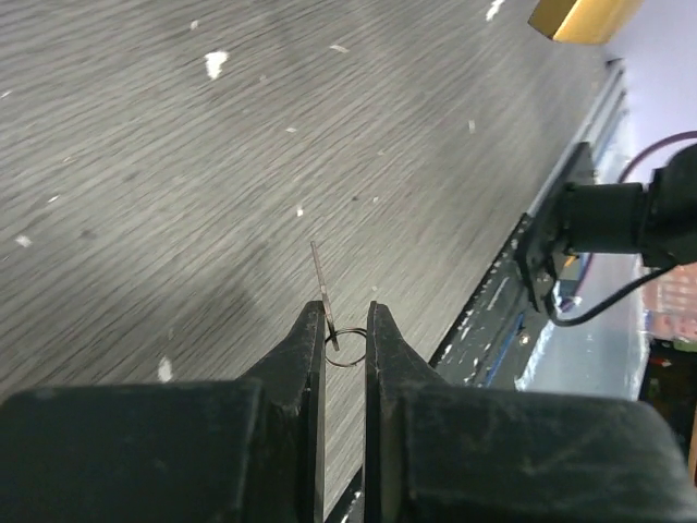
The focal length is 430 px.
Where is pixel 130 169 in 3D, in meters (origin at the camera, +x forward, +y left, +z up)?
(0.129, 0.066, 0.029)

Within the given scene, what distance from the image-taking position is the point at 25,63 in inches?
4.29

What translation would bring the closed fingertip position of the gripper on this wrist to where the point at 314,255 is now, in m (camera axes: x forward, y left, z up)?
(0.032, 0.013, 0.020)

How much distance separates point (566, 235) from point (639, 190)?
0.218 ft

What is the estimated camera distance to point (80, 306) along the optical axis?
121 mm

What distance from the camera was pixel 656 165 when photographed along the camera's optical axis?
614mm

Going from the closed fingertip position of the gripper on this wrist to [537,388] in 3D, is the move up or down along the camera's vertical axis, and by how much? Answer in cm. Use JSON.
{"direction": "down", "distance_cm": 9.8}

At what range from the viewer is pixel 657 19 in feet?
1.699

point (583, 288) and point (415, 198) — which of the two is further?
point (583, 288)

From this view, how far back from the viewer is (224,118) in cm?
15.1

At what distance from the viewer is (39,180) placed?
113mm

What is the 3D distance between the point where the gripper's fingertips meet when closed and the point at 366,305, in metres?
0.064

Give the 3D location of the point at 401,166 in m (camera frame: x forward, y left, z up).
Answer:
(0.227, -0.028, 0.052)

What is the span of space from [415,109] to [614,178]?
0.466 metres

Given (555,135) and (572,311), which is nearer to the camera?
(555,135)

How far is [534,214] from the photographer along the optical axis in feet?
1.208

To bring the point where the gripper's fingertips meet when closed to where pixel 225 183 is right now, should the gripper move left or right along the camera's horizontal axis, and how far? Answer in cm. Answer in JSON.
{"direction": "left", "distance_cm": 4.2}

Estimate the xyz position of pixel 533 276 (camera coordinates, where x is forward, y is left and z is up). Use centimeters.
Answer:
(35.1, -15.2, -1.0)

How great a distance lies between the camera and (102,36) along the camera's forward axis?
0.121 m

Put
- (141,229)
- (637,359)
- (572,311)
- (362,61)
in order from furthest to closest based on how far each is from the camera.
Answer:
(637,359) → (572,311) → (362,61) → (141,229)

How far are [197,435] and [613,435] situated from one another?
32mm

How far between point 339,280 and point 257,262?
0.151 feet

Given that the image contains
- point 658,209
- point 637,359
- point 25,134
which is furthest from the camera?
point 637,359

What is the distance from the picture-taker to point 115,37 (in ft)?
0.406

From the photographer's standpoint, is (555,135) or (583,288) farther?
(583,288)

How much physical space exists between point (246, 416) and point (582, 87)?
20.43 inches

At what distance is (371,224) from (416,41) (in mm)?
105
